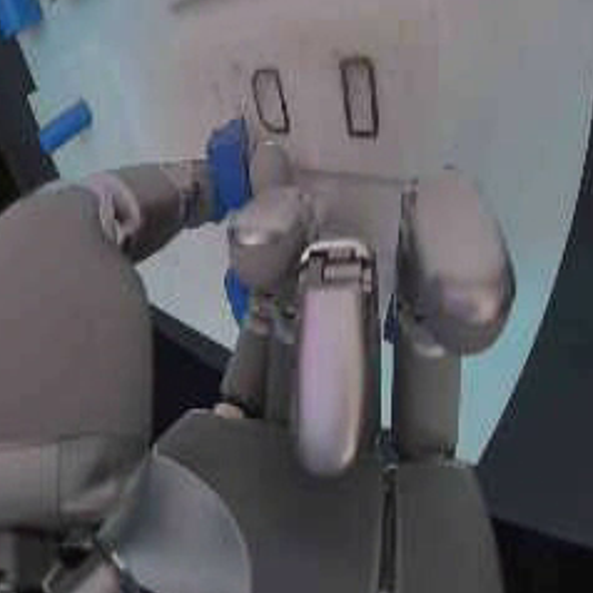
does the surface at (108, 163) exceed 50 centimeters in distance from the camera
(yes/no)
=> no
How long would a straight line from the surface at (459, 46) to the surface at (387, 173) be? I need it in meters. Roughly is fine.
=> 0.04 meters
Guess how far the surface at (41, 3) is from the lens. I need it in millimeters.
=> 150 millimeters
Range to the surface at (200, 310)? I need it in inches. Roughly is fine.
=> 11 inches
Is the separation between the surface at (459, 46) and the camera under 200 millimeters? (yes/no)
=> yes
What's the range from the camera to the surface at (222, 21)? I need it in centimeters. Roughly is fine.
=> 11 centimeters
